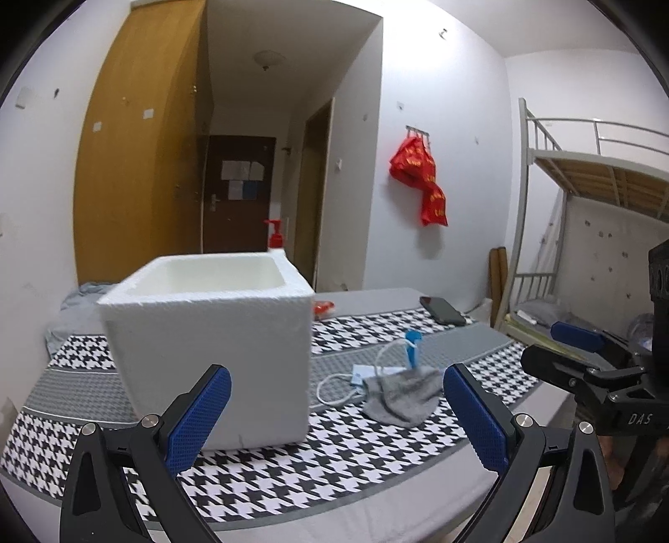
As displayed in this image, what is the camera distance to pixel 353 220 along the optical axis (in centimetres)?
169.9

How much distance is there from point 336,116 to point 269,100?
6.379 feet

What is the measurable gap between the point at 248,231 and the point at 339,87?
2.547 metres

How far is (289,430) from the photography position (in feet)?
0.720

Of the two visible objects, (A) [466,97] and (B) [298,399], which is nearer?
(B) [298,399]

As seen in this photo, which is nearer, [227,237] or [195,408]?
[195,408]

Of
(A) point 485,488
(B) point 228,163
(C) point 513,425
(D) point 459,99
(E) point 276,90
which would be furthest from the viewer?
(B) point 228,163

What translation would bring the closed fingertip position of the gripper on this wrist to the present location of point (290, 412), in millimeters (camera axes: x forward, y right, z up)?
(82, -41, -75)

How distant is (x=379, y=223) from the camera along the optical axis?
5.051 ft

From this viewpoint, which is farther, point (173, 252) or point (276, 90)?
point (276, 90)

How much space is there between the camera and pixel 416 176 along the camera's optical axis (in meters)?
1.431

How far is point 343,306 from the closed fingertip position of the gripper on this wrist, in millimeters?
481

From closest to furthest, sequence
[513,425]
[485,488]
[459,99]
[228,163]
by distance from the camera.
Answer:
[513,425] < [485,488] < [459,99] < [228,163]

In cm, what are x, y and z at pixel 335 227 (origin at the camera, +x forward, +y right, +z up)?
(199.0, -1.1, 50.0)

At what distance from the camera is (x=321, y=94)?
2142 mm

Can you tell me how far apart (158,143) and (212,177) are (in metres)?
2.557

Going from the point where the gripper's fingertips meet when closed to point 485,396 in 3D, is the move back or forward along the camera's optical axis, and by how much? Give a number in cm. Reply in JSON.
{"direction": "back", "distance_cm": 5.3}

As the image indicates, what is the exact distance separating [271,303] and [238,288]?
0.535ft

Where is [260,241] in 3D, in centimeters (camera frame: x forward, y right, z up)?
(384.5, -118.6, 76.7)

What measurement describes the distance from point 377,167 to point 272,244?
122.1 cm

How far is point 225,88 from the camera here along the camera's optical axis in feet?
7.689

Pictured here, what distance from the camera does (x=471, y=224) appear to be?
187.6 centimetres

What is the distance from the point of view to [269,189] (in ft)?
11.940

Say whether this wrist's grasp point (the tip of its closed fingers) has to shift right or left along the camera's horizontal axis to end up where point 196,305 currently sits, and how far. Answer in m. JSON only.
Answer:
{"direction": "left", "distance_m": 0.095}

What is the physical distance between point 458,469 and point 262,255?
34.2 cm

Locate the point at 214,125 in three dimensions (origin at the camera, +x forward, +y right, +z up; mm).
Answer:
(2947, -1820, 2481)

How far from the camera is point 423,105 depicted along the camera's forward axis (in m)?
1.375
